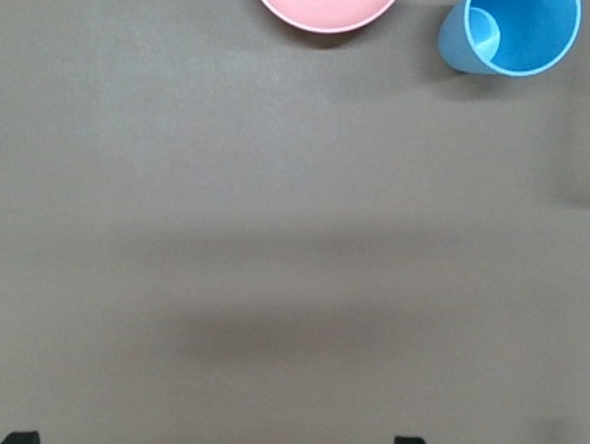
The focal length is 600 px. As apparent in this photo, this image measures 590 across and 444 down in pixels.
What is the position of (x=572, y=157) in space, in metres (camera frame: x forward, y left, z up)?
(0.559, -0.253, 0.059)

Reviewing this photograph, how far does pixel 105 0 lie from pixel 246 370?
355mm

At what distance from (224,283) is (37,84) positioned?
0.794 ft

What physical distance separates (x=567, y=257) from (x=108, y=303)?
430 mm

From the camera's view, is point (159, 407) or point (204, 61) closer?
point (204, 61)

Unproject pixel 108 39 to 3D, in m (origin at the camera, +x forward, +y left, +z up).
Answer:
(0.512, 0.162, 0.158)

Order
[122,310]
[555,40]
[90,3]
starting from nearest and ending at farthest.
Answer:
1. [555,40]
2. [90,3]
3. [122,310]

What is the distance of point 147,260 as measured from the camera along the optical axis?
0.541m

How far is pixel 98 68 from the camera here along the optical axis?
514 mm

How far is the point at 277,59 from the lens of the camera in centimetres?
52.6

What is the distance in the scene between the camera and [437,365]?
577mm

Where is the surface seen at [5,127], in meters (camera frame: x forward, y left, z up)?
(0.514, 0.256, 0.083)

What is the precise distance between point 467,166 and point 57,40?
379 millimetres

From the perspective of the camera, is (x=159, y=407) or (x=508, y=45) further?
(x=159, y=407)

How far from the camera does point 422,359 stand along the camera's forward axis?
574 millimetres

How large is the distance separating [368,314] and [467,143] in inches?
7.12

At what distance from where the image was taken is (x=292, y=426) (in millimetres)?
574

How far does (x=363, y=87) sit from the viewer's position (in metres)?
0.535

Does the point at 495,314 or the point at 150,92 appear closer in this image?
the point at 150,92

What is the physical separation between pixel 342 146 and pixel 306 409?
0.824 ft

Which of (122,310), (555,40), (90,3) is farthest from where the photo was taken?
(122,310)

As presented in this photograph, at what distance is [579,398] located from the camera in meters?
0.592

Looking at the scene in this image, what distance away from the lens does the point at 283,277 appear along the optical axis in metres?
0.553
